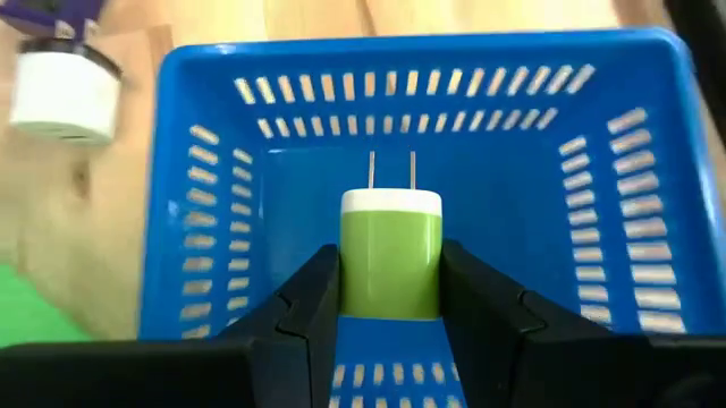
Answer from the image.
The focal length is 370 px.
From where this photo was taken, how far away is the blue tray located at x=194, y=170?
Around 4.6 inches.
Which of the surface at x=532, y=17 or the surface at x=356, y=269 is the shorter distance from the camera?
The surface at x=356, y=269.
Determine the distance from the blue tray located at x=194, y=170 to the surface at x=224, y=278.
Around 1.6 inches.
